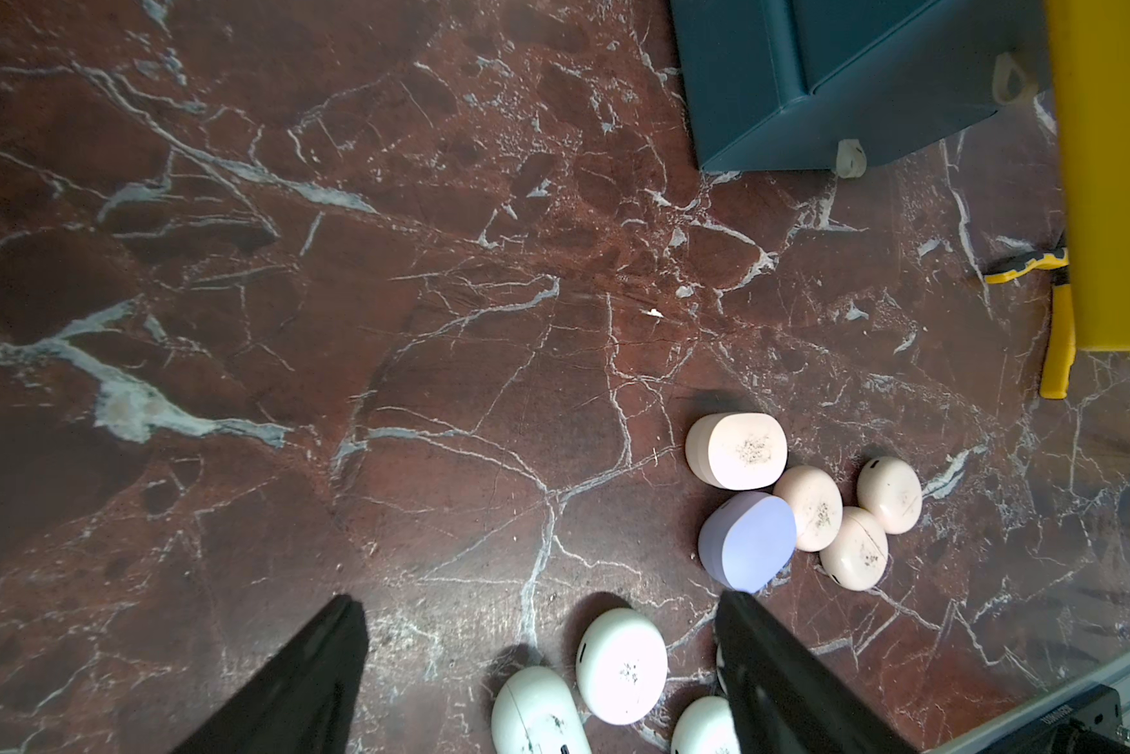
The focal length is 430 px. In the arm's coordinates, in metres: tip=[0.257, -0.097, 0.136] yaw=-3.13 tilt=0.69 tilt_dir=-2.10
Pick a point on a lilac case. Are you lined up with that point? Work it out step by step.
Lilac case: at (749, 534)
Spot straight below the gripper: (439, 505)
Gap right in the image ~ 0.168 m
Gap up in the image ~ -0.023 m
Image right, in the arm's axes = (cos(yaw), sin(yaw)) = (cos(-3.13), sin(-3.13)) = (-1.000, -0.012)
Image up, in the arm's axes = (-sin(yaw), cos(yaw)) = (0.012, -1.000)
Move = gap right * image right + gap up * image up = 0.168 * (-1.000, -0.012) + (-0.023) * (0.012, -1.000) = (-0.168, 0.021) m
Goal = tip + move = (0.257, -0.097) + (-0.168, 0.021) = (0.089, -0.076) m
Distance to move = sqrt((-0.168)**2 + 0.021**2) = 0.169 m
Lined up (within 0.02 m)? 0.169 >= 0.02, so no
